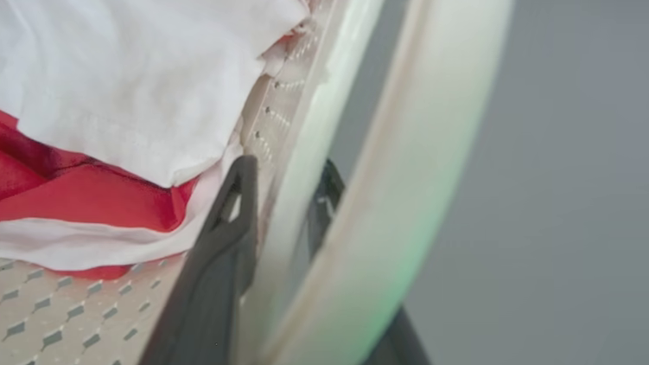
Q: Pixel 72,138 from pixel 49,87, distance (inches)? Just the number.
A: 1
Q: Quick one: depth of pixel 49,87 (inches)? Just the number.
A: 7
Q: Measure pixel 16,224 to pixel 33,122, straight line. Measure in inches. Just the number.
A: 2
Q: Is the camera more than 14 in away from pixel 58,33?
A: No
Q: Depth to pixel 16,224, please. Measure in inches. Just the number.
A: 7
